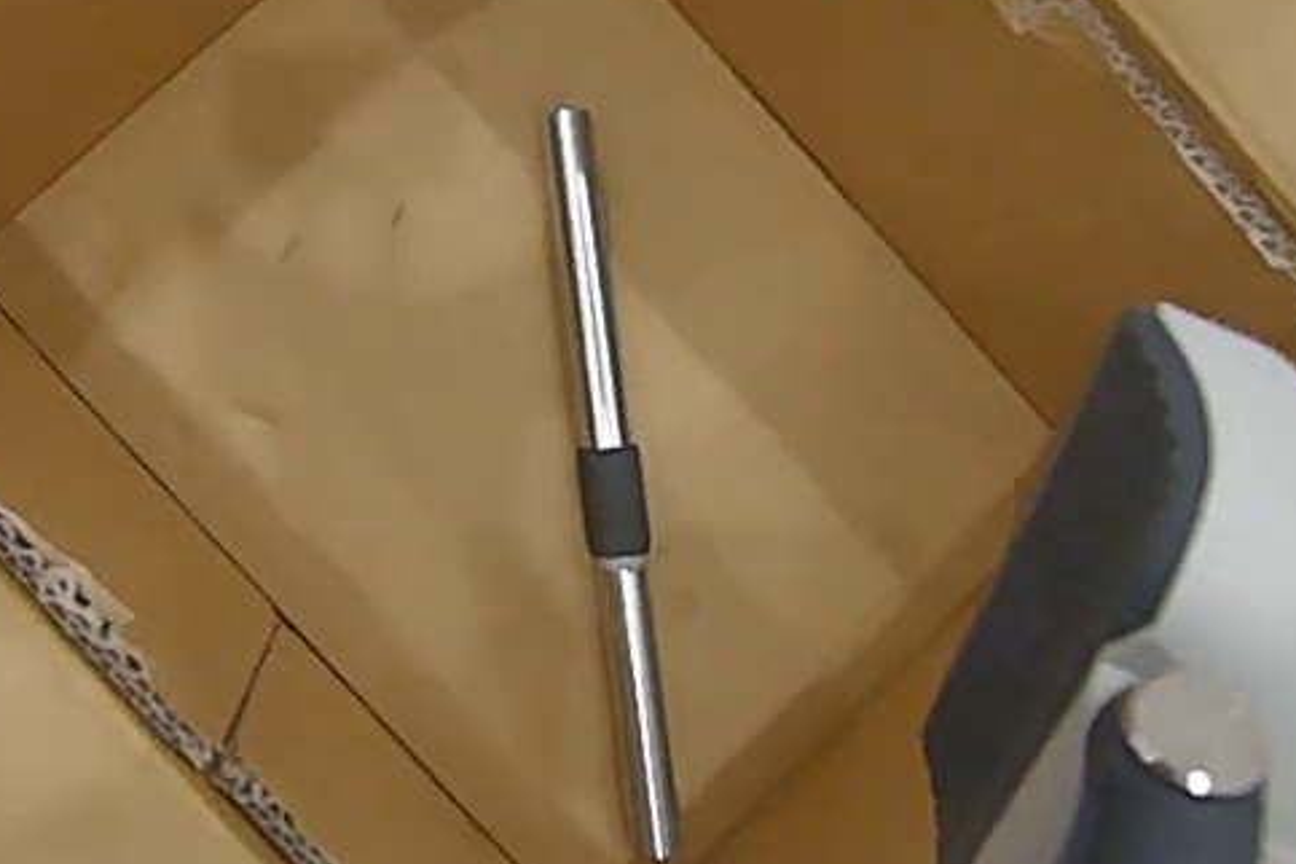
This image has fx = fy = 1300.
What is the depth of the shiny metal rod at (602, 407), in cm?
37.8
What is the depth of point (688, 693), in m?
0.396
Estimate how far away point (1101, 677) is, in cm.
8.0
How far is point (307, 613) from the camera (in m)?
0.389
